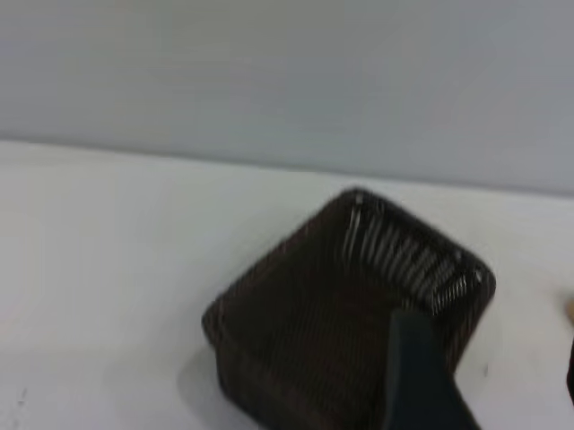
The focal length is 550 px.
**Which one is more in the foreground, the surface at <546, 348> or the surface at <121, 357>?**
surface at <121, 357>

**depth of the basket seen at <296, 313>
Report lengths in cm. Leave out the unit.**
59.8

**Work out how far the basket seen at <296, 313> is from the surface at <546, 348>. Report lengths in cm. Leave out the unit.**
31.2

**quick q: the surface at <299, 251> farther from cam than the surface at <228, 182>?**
nope

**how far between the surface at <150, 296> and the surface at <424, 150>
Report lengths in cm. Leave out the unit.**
46.2

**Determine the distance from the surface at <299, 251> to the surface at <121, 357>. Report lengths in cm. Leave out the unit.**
19.8

